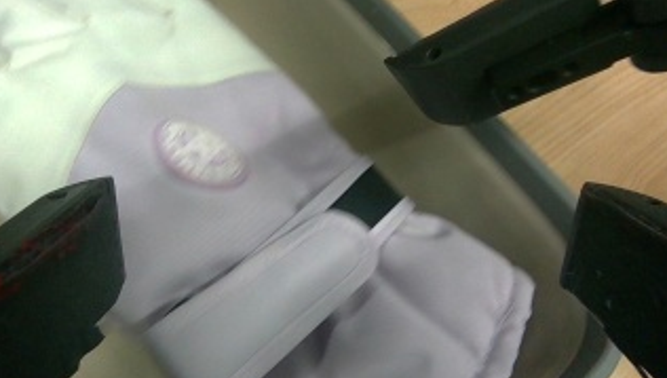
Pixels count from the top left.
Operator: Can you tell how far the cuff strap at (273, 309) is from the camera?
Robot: 12.2cm.
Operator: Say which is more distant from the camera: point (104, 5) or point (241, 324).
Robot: Point (104, 5).
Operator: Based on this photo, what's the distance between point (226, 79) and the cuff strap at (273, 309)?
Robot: 8.6cm.
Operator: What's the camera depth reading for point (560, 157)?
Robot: 28.1cm.
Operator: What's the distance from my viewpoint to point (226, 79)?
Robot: 16.3cm.
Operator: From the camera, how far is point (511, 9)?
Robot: 8.8cm.
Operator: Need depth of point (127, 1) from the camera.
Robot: 16.4cm.
